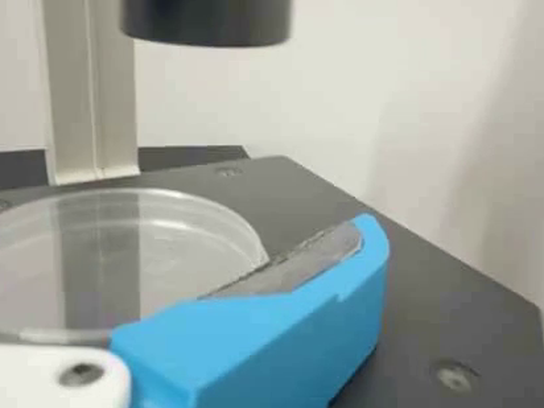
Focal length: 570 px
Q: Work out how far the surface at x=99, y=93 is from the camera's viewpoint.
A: 26.0 centimetres.
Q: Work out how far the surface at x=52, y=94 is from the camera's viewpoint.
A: 25.1 centimetres.
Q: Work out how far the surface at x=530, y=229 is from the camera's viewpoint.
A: 27.2 centimetres.
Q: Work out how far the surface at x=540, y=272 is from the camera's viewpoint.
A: 26.8 centimetres.
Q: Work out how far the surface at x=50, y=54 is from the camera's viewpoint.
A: 24.5 centimetres.
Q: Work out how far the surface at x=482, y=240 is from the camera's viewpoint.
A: 30.3 centimetres.
